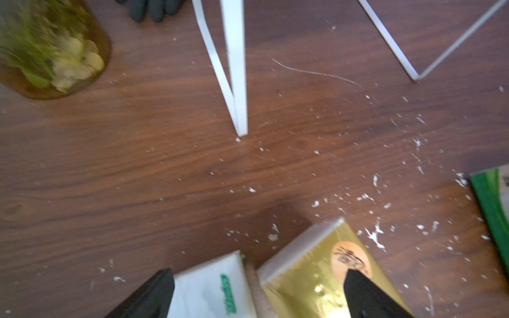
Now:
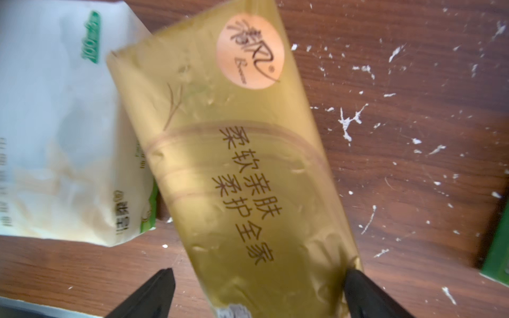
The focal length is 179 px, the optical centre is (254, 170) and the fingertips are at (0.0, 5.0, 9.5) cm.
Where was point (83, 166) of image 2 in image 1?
out of view
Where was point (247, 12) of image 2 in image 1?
[340, 240]
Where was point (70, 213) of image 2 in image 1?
out of view
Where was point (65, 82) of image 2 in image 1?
out of view
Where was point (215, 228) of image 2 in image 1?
out of view
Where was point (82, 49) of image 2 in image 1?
[225, 308]
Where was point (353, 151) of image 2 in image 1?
[390, 254]
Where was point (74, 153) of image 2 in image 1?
out of view
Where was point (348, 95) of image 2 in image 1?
[365, 218]
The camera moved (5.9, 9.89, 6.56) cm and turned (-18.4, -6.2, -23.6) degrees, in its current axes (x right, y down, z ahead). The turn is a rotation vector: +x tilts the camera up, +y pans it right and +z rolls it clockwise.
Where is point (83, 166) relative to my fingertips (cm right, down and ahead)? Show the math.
Same point in image 1: out of view, so can't triangulate
Depth by eye ≈ 10.0 cm
Right of the camera = (x - centre x) · depth / focal length = (83 - 254) · 10.0 / 179 = -9.6 cm
Down from the camera = (y - centre y) · depth / focal length = (166 - 170) · 10.0 / 179 = -0.2 cm
Offset = (right, down, depth) - fingertips = (-9.6, -0.2, 10.0) - (0.0, 5.0, 9.5) = (-9.6, -5.2, 0.5) cm
Would the fingertips close on that exact spot? no
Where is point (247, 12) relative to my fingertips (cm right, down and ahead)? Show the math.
Same point in image 1: (340, 240)
Lens distortion: small
Corrected for the turn = (340, 240) rotated by (18.4, 6.2, 23.6) degrees = (332, 213)
Parallax in y = 213 - 12 = 201 px
Pixels from centre = 213 - 170 = 43 px
Depth = (focal length · move down - pixels from centre · move ahead) / parallax = (179 · 9.89 - 43 · 6.56) / 201 = (1770.31 - 282.08) / 201 = 1488.23 / 201 = 7.4 cm
Right of the camera ≈ -0.3 cm
Down from the camera ≈ -6.2 cm
Offset = (right, down, depth) - fingertips = (-0.3, -6.2, 7.4) - (0.0, 5.0, 9.5) = (-0.3, -11.2, -2.1) cm
Would the fingertips close on that exact spot? no
